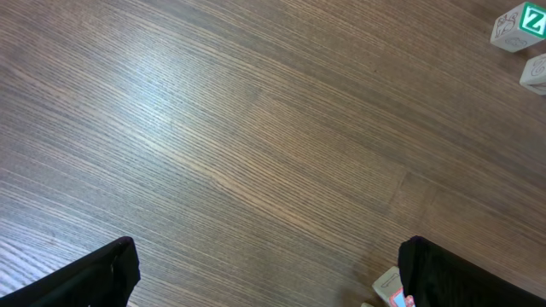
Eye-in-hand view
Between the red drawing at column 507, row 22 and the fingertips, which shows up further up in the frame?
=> The red drawing at column 507, row 22.
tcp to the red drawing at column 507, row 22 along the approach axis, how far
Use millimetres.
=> Roughly 234 mm.
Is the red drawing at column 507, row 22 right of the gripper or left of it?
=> Right.
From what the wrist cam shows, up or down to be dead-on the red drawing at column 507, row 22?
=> Up.
